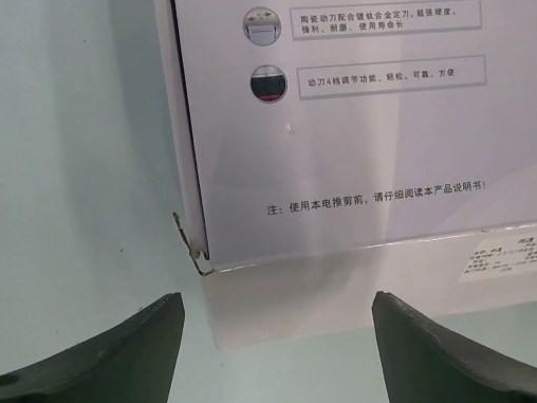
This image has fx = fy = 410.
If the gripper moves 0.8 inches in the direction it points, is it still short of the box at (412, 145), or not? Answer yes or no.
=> Yes.
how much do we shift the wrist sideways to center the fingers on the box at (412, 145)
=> Something like 1.8 inches right.
